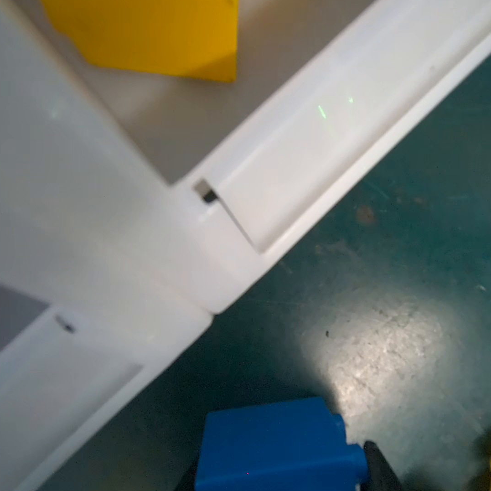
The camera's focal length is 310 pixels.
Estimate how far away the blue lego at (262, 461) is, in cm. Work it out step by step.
True span ≈ 4.3 cm
Opposite edges: (198, 461), (366, 461)
Span in the image = 366 - 198 = 168 px
Depth = focal length * true span / span in the image = 310 * 4.3 / 168 = 7.9 cm
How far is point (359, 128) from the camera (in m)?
0.061
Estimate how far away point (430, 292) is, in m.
0.111
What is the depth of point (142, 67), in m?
0.080
